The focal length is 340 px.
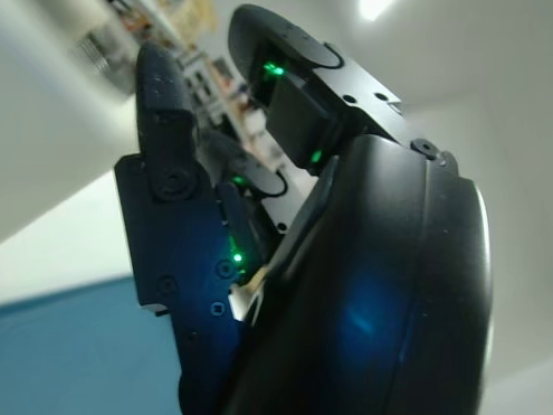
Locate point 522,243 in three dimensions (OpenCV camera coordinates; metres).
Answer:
(2.400, 0.352, 3.444)

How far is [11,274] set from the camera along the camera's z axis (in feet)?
0.755

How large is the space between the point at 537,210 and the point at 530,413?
1.873 metres

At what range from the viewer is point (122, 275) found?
1.116 feet

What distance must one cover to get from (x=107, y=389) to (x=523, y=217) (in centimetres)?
410.6

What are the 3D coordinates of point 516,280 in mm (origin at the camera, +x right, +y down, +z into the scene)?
(2337, 710, 3421)

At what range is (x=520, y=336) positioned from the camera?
3.296 metres

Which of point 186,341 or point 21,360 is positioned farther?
point 21,360

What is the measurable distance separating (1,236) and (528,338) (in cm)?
416.6

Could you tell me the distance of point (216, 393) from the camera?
2.71 inches

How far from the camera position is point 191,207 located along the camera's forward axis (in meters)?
0.078

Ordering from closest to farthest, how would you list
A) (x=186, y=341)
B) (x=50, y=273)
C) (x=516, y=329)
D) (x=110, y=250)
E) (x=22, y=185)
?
1. (x=186, y=341)
2. (x=22, y=185)
3. (x=50, y=273)
4. (x=110, y=250)
5. (x=516, y=329)

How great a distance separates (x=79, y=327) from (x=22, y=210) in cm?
13.8

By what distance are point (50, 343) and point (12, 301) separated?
4.0 centimetres

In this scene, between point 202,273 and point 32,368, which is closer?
point 202,273

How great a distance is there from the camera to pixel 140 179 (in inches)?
3.06

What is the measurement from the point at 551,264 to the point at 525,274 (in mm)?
255

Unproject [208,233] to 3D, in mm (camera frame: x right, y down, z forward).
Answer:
(-16, 6, 77)

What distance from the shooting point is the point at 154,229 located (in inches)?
2.96

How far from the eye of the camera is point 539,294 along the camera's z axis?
3345 millimetres

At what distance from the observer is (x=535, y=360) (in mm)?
3201

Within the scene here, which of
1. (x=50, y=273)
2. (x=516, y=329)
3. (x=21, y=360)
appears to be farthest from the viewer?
(x=516, y=329)

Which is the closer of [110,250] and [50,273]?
[50,273]
